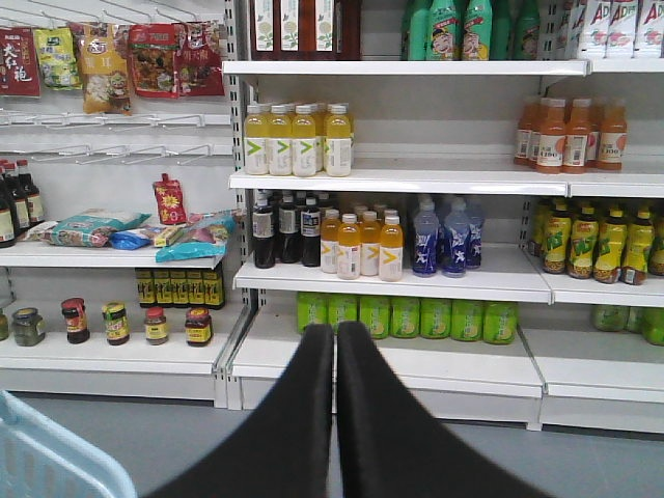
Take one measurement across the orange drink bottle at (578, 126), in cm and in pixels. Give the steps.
Real span ≈ 19.3 cm
Edge pixels: (574, 172), (582, 99)
Apparent span = √((582 - 574)² + (172 - 99)²) = 73 px
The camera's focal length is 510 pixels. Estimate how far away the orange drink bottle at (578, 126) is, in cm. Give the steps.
Distance = focal length × real span / apparent span = 510 × 19.3 / 73 = 134.8 cm
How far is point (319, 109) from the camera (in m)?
1.387
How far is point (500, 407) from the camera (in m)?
1.451
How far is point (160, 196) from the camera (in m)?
1.749
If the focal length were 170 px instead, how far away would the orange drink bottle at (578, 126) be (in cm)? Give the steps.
Distance = focal length × real span / apparent span = 170 × 19.3 / 73 = 44.9 cm
